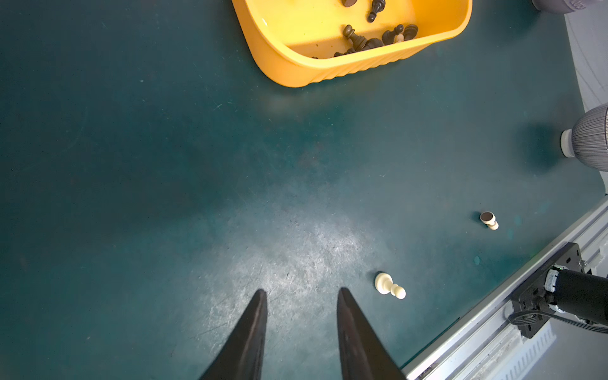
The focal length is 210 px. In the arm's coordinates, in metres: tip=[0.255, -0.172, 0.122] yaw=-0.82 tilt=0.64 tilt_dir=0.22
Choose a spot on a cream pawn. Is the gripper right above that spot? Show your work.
Cream pawn: pixel (389, 287)
Going straight down, the gripper lands at: (259, 251)
Error right in the image ≈ 0.137 m
Error up in the image ≈ -0.043 m
Image right, in the arm's axes = (cos(yaw), sin(yaw)) = (cos(-0.82), sin(-0.82)) = (0.682, -0.731)
Image up, in the arm's axes = (-sin(yaw), cos(yaw)) = (0.731, 0.682)
Move = error right × image right + error up × image up = 0.137 × (0.682, -0.731) + (-0.043) × (0.731, 0.682) = (0.062, -0.129) m
Goal = tip + move = (0.255, -0.172) + (0.062, -0.129) = (0.317, -0.301) m
Length of the move = √(0.062² + (-0.129)²) = 0.143 m
Lined up (within 0.02 m)? 0.143 ≥ 0.02, so no
